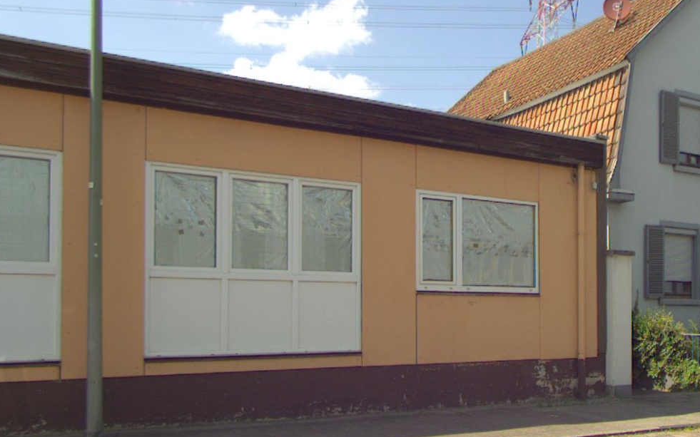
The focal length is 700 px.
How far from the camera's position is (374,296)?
9440 mm

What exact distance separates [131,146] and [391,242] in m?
3.47

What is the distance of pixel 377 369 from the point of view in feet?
30.9

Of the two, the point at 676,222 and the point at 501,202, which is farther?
the point at 676,222

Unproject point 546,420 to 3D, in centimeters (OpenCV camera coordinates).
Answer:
(244, 239, 836)

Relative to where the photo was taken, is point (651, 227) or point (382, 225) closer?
point (382, 225)

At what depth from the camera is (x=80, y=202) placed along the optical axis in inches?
313

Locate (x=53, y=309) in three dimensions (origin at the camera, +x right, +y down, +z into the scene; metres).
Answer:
(-3.14, 0.95, 7.75)

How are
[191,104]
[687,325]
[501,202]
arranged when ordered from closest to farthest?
[191,104]
[501,202]
[687,325]

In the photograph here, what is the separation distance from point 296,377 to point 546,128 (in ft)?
17.7

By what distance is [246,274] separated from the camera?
8748mm

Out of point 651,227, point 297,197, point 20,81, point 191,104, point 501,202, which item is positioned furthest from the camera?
point 651,227

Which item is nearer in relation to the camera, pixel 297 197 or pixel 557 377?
pixel 297 197

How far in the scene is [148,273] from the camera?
8.25 meters

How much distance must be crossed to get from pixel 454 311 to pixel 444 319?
219mm

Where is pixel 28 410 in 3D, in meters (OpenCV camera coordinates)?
(-3.35, 1.94, 7.52)

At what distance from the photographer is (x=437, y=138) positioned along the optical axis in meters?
10.1

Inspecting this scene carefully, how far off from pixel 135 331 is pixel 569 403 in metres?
5.94

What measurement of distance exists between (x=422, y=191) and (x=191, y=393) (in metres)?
4.15

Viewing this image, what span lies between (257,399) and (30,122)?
3861 mm

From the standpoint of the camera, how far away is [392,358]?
9.44 meters

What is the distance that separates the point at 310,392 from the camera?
890 cm

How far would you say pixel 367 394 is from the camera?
30.4ft
